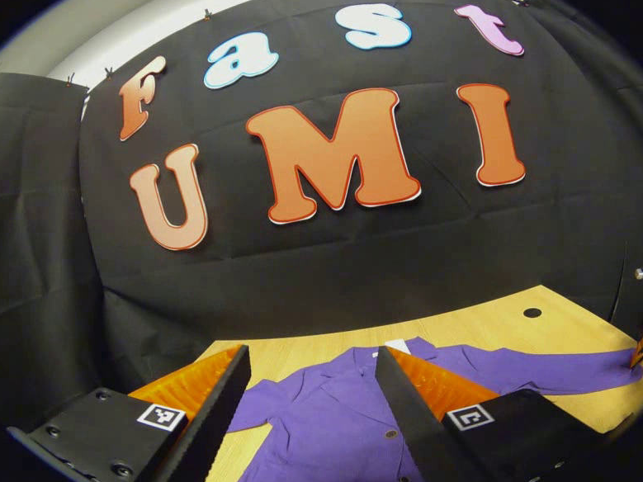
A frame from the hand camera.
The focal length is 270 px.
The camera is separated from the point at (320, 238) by sixty-nine centimetres.
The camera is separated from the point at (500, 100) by fifty-one centimetres.
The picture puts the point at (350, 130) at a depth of sixty centimetres.
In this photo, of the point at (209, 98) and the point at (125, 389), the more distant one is the point at (125, 389).
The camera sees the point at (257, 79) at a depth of fifty-nine centimetres.
